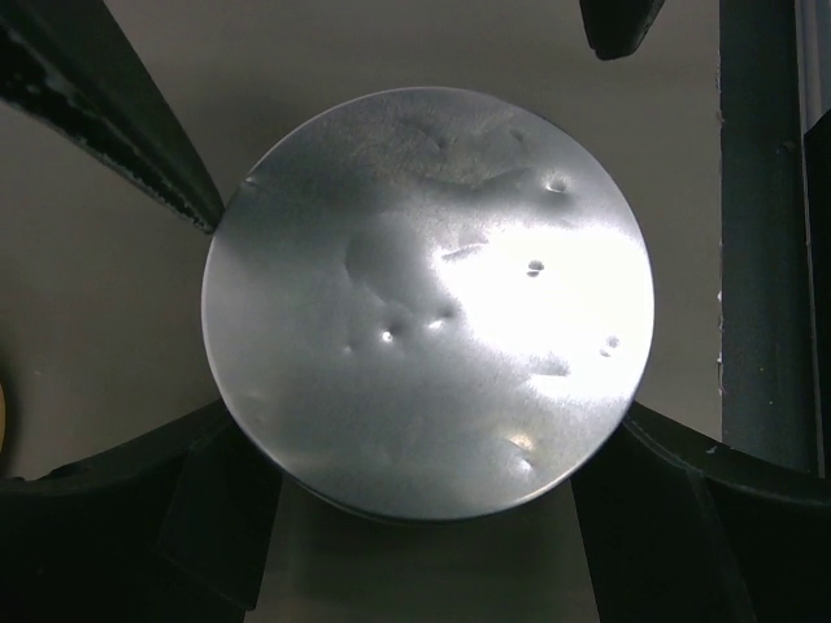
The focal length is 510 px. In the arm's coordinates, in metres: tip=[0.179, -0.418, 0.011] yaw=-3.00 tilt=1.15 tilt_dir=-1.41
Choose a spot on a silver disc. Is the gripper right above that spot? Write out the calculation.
Silver disc: pixel (429, 301)
Where the gripper would land: (425, 377)
Error right in the image ≈ 0.004 m
Error up in the image ≈ 0.004 m
Image right, in the arm's axes = (cos(yaw), sin(yaw)) = (cos(-3.00), sin(-3.00)) = (-0.990, -0.141)
Image up, in the arm's axes = (-sin(yaw), cos(yaw)) = (0.141, -0.990)
Move = error right × image right + error up × image up = 0.004 × (-0.990, -0.141) + 0.004 × (0.141, -0.990) = (-0.003, -0.005) m
Goal = tip + move = (0.179, -0.418) + (-0.003, -0.005) = (0.176, -0.423) m
Distance to move = √((-0.003)² + (-0.005)²) = 0.006 m
Lined up (within 0.02 m)? 0.006 < 0.02, so yes
